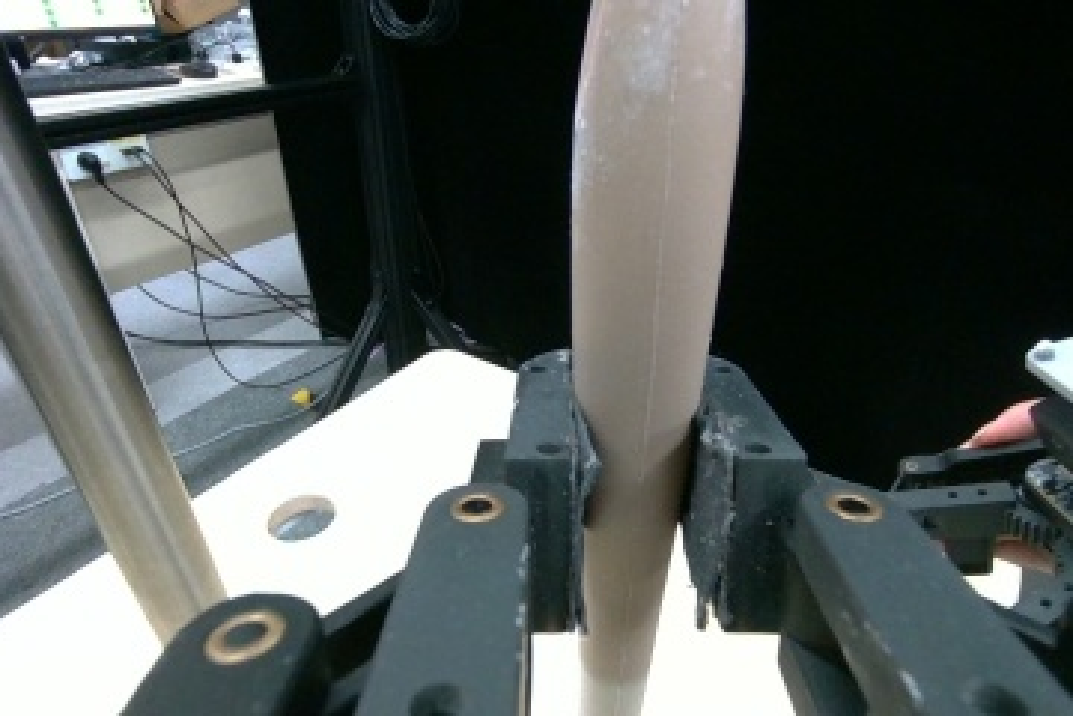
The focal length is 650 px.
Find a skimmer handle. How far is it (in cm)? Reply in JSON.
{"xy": [654, 299], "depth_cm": 7.8}
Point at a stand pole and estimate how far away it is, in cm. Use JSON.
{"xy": [55, 314], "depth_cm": 11.3}
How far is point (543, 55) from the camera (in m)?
1.042
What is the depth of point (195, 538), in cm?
15.4
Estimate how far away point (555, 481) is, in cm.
7.8
